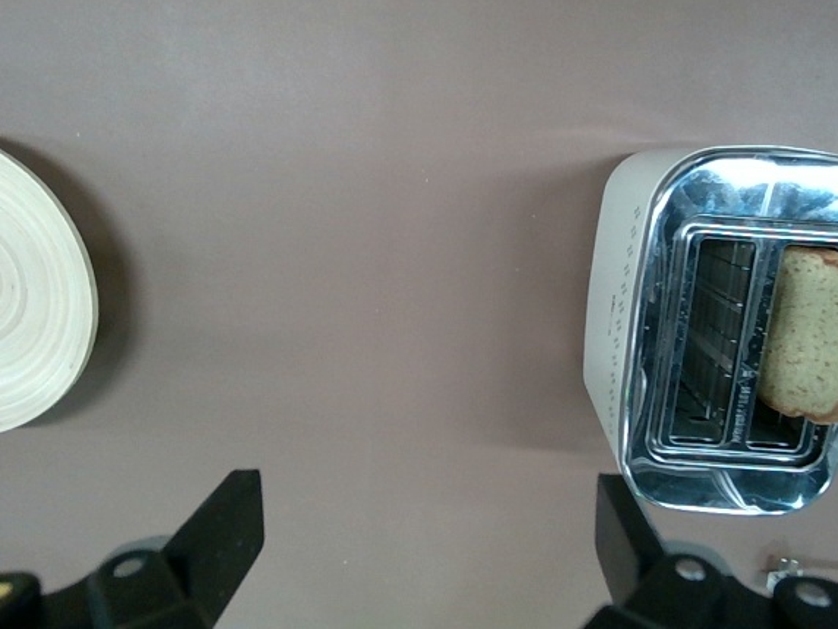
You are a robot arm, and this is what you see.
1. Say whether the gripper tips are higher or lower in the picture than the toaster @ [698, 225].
Lower.
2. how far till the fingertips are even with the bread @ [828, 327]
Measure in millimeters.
172 millimeters.
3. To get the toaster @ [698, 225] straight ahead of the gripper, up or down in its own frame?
Up.
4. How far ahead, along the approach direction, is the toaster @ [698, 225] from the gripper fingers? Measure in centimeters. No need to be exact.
19 centimeters.
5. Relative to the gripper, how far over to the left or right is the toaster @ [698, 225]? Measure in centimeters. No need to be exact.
Right: 15 centimeters.
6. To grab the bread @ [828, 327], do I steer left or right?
Right.
